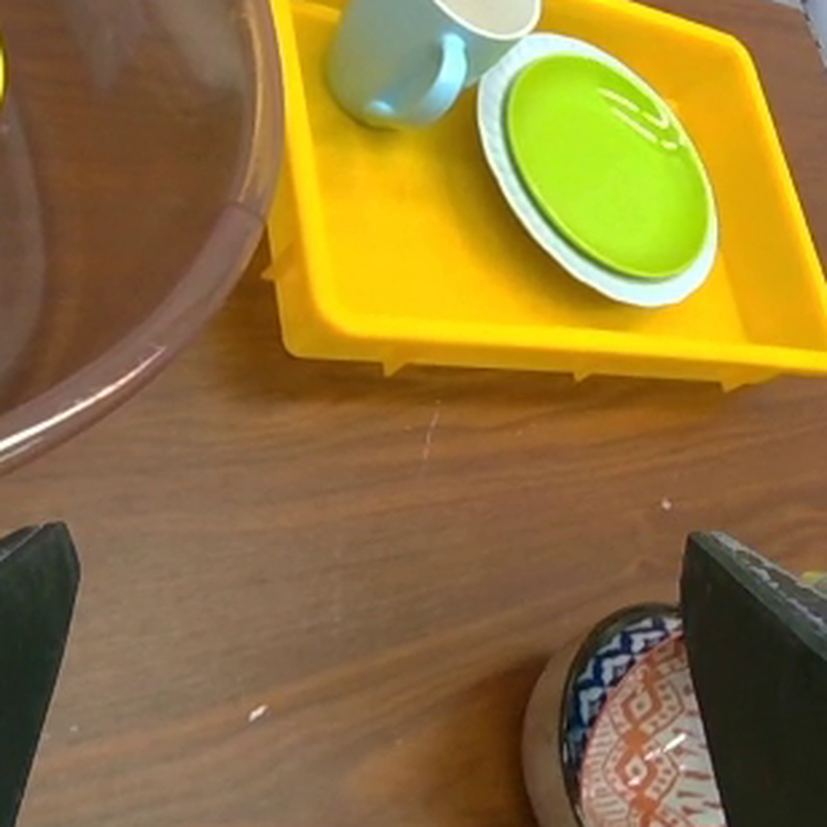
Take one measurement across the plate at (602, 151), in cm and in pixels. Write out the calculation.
Physical size: about 15.2 cm
Edges: (533, 59), (683, 269)
Size in the image = sqrt((683 - 533)^2 + (269 - 59)^2) = 258 px
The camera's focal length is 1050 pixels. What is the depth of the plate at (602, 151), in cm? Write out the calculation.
Depth = focal length * physical size / size in the image = 1050 * 15.2 / 258 = 61.9 cm
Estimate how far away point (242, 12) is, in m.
0.35
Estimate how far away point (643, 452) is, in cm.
60.4
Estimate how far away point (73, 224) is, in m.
0.46
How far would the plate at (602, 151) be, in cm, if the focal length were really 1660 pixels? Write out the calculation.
Depth = focal length * physical size / size in the image = 1660 * 15.2 / 258 = 97.8 cm
